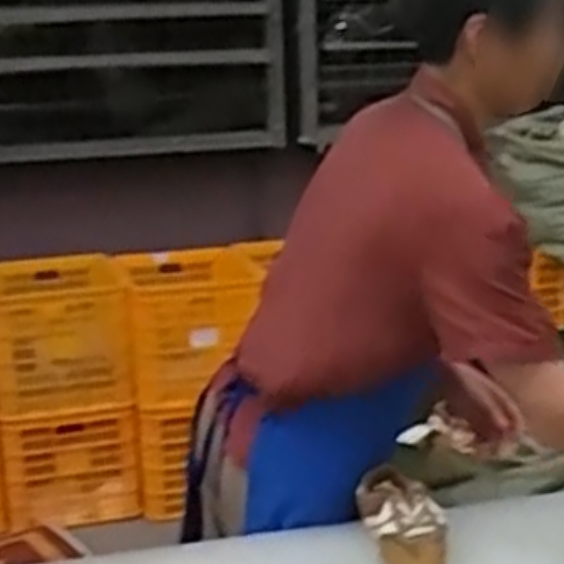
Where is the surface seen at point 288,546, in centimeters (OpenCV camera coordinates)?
(0.8, 33.5, 134.8)

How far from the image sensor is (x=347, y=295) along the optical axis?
137.6 centimetres

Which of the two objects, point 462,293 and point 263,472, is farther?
point 263,472

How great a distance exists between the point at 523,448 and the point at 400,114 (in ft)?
2.370

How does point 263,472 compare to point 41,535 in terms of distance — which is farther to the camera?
point 41,535

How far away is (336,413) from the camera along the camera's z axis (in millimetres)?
1437

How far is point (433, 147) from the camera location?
4.352 feet

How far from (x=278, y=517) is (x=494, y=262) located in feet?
1.547

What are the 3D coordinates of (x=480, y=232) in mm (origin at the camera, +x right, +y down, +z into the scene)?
(234, -58, 1271)

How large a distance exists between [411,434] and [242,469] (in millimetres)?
539

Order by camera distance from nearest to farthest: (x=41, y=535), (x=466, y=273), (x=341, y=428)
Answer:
1. (x=466, y=273)
2. (x=341, y=428)
3. (x=41, y=535)

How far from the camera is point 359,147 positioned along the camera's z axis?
4.577 feet

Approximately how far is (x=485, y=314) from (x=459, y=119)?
252 mm

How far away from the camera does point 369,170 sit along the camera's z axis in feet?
4.490

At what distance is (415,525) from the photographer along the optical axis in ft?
4.407

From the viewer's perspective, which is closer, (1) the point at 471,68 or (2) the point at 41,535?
(1) the point at 471,68

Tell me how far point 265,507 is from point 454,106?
0.590m

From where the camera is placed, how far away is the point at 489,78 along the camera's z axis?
1.372 metres

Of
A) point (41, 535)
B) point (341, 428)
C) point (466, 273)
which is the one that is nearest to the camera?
point (466, 273)

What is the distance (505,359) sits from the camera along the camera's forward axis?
1.286 meters

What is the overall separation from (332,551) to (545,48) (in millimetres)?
702

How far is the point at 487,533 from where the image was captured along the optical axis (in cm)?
135.4

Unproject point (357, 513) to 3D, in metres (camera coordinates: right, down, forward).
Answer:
(0.100, 0.308, 1.417)
